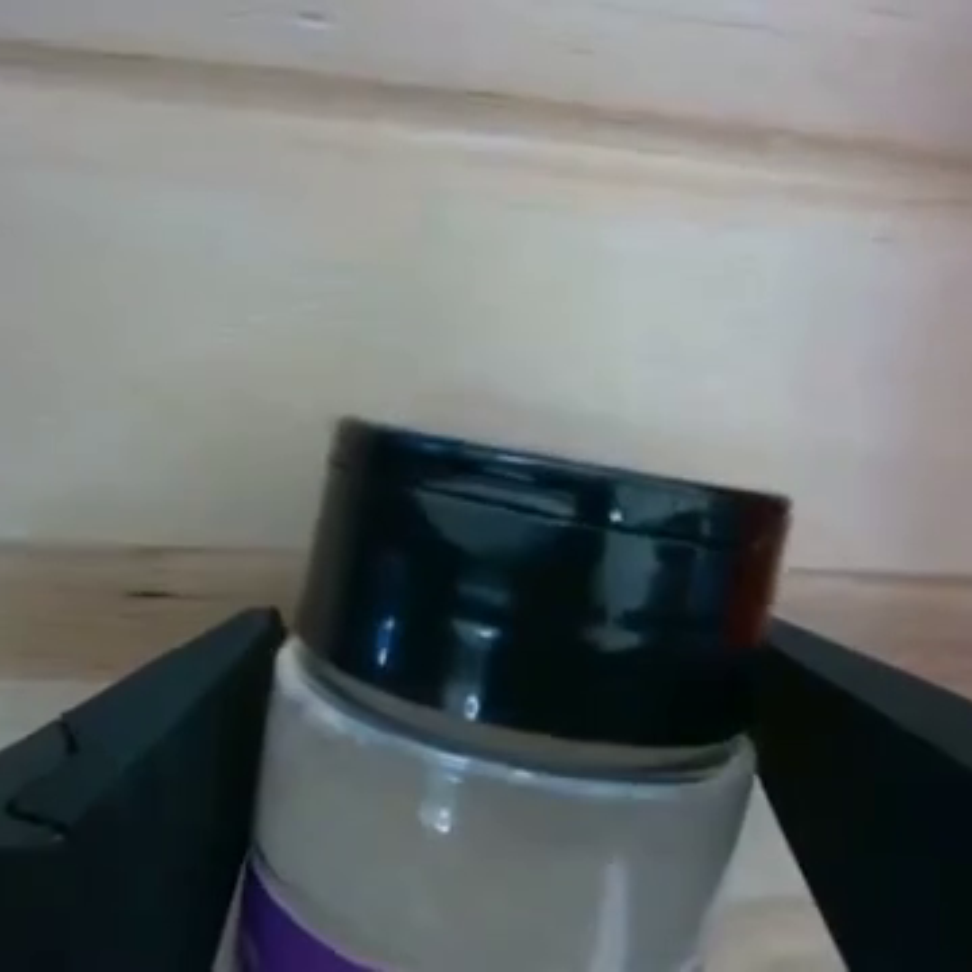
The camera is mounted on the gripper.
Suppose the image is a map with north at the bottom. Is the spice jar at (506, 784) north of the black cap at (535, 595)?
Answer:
yes
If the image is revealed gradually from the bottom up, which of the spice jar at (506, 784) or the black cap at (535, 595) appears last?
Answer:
the black cap
